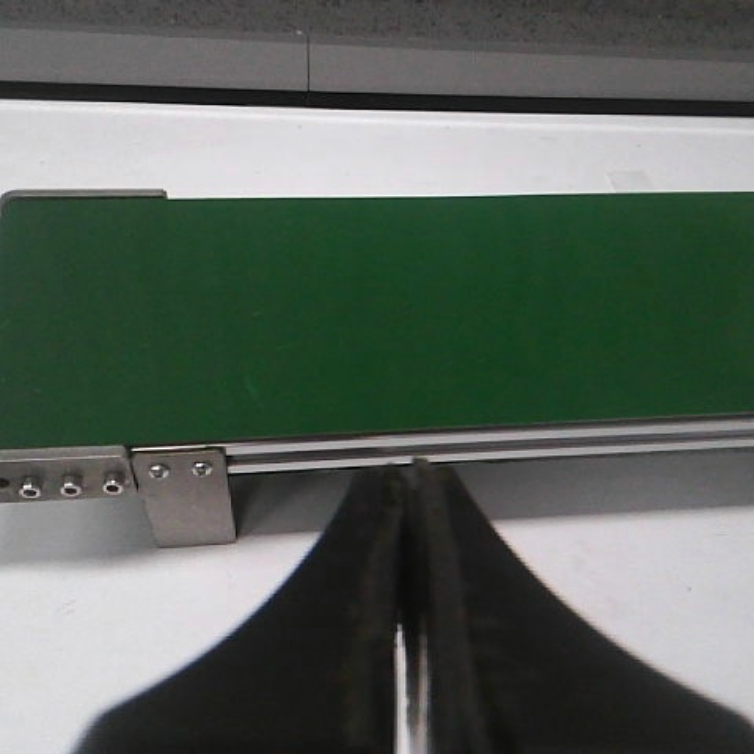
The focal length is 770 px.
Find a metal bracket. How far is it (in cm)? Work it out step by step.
Position in the image: (184, 483)
Opposite edges: (144, 500), (230, 493)
Span in the image = √((230 − 144)² + (500 − 493)²) = 86 px
Actual span ≈ 3.3 cm
Depth = focal length × actual span ÷ span in the image = 770 × 3.3 ÷ 86 = 29.5 cm
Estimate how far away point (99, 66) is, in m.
0.556
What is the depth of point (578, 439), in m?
0.311
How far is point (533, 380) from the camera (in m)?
0.321
